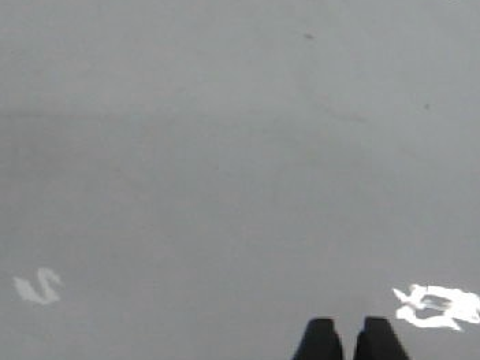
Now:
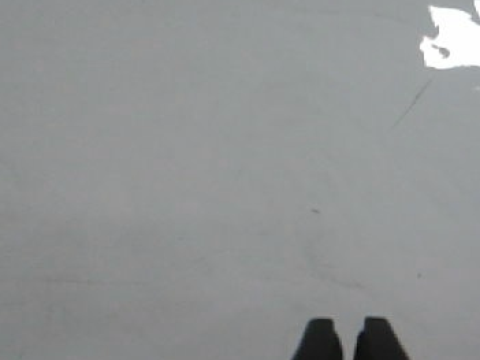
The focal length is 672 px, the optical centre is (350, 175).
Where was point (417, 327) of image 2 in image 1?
[424, 163]
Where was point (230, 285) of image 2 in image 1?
[216, 120]
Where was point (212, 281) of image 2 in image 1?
[196, 115]
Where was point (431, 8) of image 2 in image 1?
out of view
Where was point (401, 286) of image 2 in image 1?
[406, 120]
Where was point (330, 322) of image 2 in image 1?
on the gripper
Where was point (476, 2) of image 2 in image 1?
out of view
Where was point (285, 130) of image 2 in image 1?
out of view
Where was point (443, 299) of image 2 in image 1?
[453, 132]
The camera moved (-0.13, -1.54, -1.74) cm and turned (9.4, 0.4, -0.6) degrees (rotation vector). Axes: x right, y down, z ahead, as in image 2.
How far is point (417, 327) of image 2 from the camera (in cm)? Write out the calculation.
In image 1: (424, 163)
Lens distortion: small
Corrected for the turn = (424, 163) rotated by (-9.4, -0.4, 0.6) degrees = (420, 275)
Disparity in y = 275 - 327 = -52 px
Pixels from centre = 275 - 175 = 100 px
Depth = (focal length * move down - pixels from centre * move ahead) / disparity = (672 * (-1.54) - 100 * (-1.74)) / (-52) = (-1034.88 - (-174)) / (-52) = -860.88 / (-52) = 16.6 cm
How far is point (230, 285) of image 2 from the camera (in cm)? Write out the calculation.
In image 1: (216, 120)
Lens distortion: small
Corrected for the turn = (216, 120) rotated by (-9.4, -0.4, 0.6) degrees = (211, 229)
Disparity in y = 229 - 285 = -56 px
Pixels from centre = 229 - 175 = 54 px
Depth = (focal length * move down - pixels from centre * move ahead) / disparity = (672 * (-1.54) - 54 * (-1.74)) / (-56) = (-1034.88 - (-93.96)) / (-56) = -940.92 / (-56) = 16.8 cm
